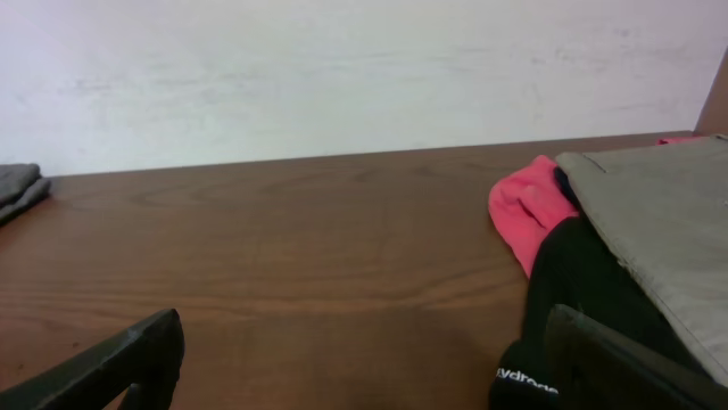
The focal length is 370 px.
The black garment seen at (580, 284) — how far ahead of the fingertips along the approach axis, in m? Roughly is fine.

0.19

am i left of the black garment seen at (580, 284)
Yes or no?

yes

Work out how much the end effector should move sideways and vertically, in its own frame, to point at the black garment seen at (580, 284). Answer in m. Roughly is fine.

0.19 to the right, 0.13 down

